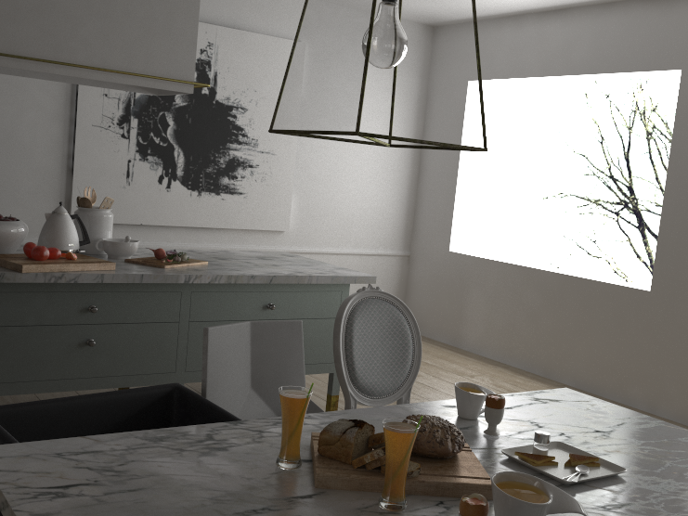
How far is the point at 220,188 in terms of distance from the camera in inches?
217

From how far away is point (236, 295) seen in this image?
363cm

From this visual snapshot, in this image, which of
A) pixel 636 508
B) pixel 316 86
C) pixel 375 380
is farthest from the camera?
pixel 375 380

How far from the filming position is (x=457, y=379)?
201 inches

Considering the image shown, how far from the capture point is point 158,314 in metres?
3.43

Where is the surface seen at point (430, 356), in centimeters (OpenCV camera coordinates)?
(59, 68, 566)

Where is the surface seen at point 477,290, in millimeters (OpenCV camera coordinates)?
(961, 237, 5934)

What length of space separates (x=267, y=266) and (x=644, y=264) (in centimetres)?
267

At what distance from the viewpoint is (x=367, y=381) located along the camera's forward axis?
2.72 m

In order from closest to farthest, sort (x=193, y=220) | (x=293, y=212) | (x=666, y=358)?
(x=666, y=358), (x=193, y=220), (x=293, y=212)

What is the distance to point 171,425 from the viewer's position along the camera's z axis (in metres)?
2.20

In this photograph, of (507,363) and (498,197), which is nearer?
(507,363)

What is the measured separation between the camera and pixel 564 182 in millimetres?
5829

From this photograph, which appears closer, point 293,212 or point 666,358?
point 666,358

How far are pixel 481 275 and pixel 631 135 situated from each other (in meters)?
1.38

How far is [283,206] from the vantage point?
581cm

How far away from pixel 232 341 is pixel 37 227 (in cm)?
300

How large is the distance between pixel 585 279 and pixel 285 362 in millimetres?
3159

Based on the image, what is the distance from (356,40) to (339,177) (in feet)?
15.3

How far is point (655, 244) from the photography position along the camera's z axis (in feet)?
17.1

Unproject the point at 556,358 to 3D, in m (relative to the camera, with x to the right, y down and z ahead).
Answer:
(1.37, 0.65, 5.33)

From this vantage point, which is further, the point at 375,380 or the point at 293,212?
the point at 293,212

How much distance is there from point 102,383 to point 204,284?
59 cm
